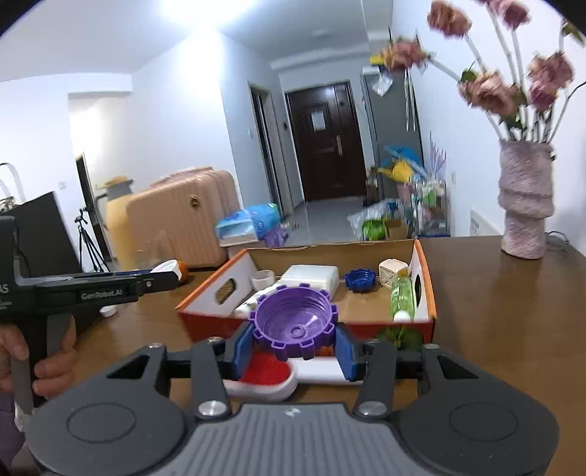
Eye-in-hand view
1. I want to know how far the green bottle located at [402, 297] is from the small cream cube located at [393, 270]. Use centimetres.
6.6 cm
2. I'd like to know the width of the small cream cube. Use centimetres.
5.1 cm
3. Which of the counter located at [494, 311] and the small cream cube is the camera farther from?
The small cream cube
4. Guess how far the green bottle is from the lens. Use centimetres.
34.6 cm
